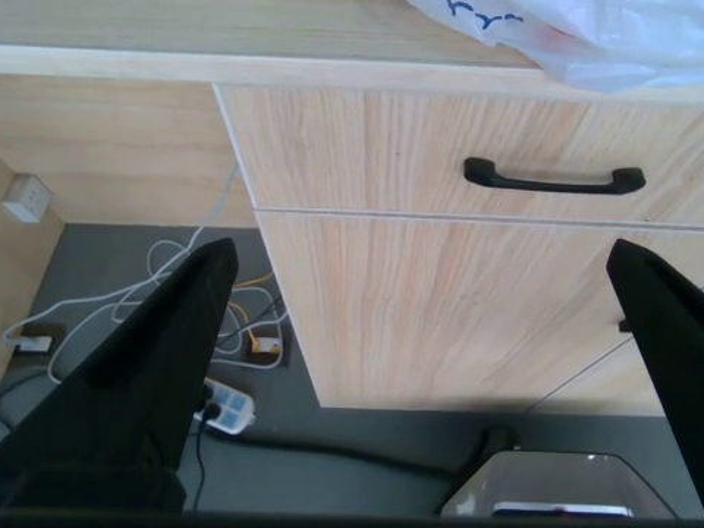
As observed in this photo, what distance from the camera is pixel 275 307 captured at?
114.8 centimetres

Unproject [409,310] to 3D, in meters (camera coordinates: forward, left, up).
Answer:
(0.569, -0.068, -0.054)

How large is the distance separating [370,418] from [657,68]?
92.5 cm

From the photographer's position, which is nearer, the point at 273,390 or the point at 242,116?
the point at 242,116

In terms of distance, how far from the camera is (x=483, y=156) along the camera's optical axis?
33.6 cm

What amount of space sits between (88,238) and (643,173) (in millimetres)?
1229

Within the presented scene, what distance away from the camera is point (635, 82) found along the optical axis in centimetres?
25.4

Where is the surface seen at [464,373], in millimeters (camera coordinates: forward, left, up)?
(786, -182, -178)

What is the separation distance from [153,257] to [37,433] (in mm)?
1212

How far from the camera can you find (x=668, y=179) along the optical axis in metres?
0.34

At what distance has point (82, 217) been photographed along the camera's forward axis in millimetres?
1240

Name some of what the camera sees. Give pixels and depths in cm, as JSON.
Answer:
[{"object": "drawer handle", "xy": [553, 187], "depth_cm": 33.5}]

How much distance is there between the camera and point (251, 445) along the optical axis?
1038 millimetres

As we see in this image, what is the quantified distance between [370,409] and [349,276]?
64.6 cm

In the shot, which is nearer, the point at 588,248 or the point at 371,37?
the point at 371,37

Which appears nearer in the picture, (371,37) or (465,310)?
(371,37)

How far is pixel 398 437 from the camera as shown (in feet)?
3.41

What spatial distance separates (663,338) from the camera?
10.3cm
